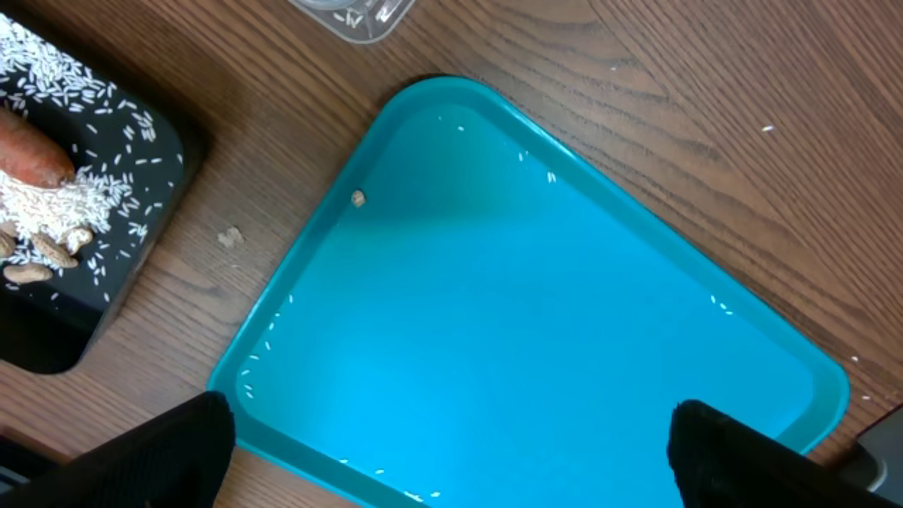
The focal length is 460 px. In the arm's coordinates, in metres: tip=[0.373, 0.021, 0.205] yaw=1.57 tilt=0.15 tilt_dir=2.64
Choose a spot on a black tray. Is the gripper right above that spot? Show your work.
Black tray: pixel (58, 312)
Where the gripper would land: (428, 204)
Gap right in the picture ≈ -0.248 m
Gap up in the picture ≈ -0.071 m
Picture right, in the arm's axes = (cos(yaw), sin(yaw)) = (cos(1.57), sin(1.57)) = (0.001, 1.000)
Picture up, in the arm's axes = (-sin(yaw), cos(yaw)) = (-1.000, 0.001)
Move = gap right * picture right + gap up * picture up = -0.248 * (0.001, 1.000) + (-0.071) * (-1.000, 0.001) = (0.071, -0.248) m
Target = tip + move = (0.373, 0.021) + (0.071, -0.248) = (0.444, -0.227) m
Distance to move = sqrt(0.071^2 + (-0.248)^2) = 0.258 m
Lined up (within 0.02 m)? 0.258 >= 0.02, so no
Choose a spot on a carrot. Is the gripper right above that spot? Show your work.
Carrot: pixel (35, 162)
Where the gripper would land: (428, 204)
Gap right in the picture ≈ -0.219 m
Gap up in the picture ≈ 0.030 m
Picture right, in the arm's axes = (cos(yaw), sin(yaw)) = (cos(1.57), sin(1.57)) = (0.001, 1.000)
Picture up, in the arm's axes = (-sin(yaw), cos(yaw)) = (-1.000, 0.001)
Move = gap right * picture right + gap up * picture up = -0.219 * (0.001, 1.000) + 0.030 * (-1.000, 0.001) = (-0.030, -0.219) m
Target = tip + move = (0.373, 0.021) + (-0.030, -0.219) = (0.343, -0.198) m
Distance to move = sqrt((-0.030)^2 + (-0.219)^2) = 0.221 m
Lined up (within 0.02 m)? 0.221 >= 0.02, so no
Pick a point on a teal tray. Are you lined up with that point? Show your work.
Teal tray: pixel (487, 329)
Where the gripper would land: (428, 204)
Gap right in the picture ≈ 0.040 m
Gap up in the picture ≈ -0.090 m
Picture right, in the arm's axes = (cos(yaw), sin(yaw)) = (cos(1.57), sin(1.57)) = (0.001, 1.000)
Picture up, in the arm's axes = (-sin(yaw), cos(yaw)) = (-1.000, 0.001)
Move = gap right * picture right + gap up * picture up = 0.040 * (0.001, 1.000) + (-0.090) * (-1.000, 0.001) = (0.090, 0.040) m
Target = tip + move = (0.373, 0.021) + (0.090, 0.040) = (0.463, 0.061) m
Distance to move = sqrt(0.090^2 + 0.040^2) = 0.098 m
Lined up (within 0.02 m)? 0.098 >= 0.02, so no
